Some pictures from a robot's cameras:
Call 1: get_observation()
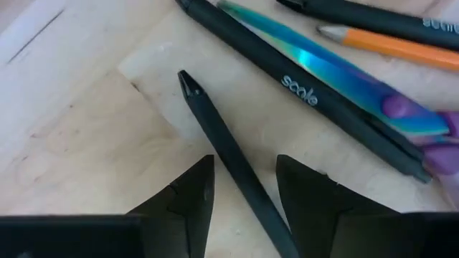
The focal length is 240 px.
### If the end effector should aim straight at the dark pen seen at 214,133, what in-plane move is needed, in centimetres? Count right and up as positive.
[-1.6, +2.0]

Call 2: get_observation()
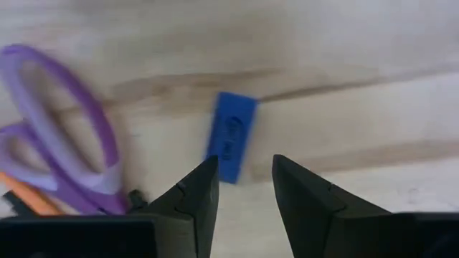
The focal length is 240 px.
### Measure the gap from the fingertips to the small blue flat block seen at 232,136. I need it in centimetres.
2.2

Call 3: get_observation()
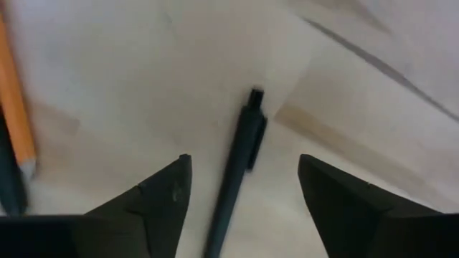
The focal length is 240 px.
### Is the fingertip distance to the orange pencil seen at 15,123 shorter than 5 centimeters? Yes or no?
No.

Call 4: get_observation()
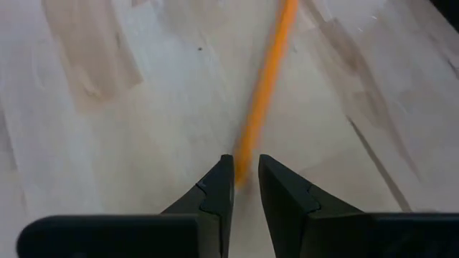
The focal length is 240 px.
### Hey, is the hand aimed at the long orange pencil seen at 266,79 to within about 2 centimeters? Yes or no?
No.

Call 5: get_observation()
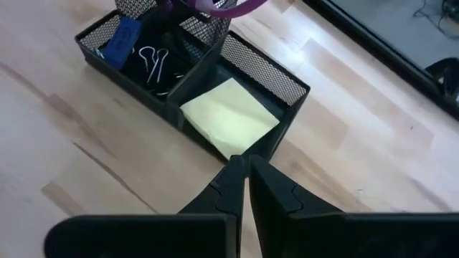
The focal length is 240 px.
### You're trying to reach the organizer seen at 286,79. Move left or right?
right

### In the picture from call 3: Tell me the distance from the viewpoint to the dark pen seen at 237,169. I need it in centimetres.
12.1

